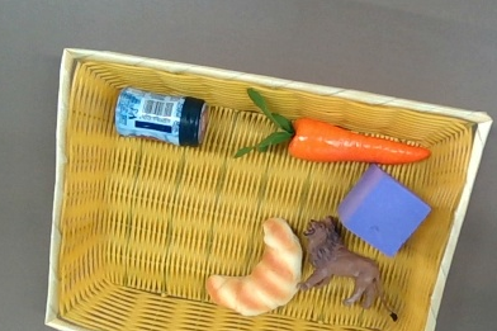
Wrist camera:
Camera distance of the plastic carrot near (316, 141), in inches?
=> Close to 18.8 inches.
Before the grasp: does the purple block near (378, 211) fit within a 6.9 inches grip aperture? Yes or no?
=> yes
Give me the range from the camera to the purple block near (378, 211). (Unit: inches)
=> The camera is 18.3 inches from the purple block near (378, 211).
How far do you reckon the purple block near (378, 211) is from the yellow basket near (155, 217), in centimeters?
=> Looks like 24.1 centimeters.
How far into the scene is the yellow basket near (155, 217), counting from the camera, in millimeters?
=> It's roughly 532 millimeters from the lens.
